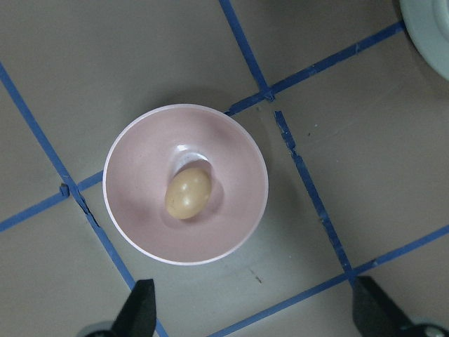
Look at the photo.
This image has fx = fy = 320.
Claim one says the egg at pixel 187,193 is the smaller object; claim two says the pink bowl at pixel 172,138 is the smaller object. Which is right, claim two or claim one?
claim one
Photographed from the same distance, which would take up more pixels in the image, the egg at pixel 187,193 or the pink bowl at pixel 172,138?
the pink bowl
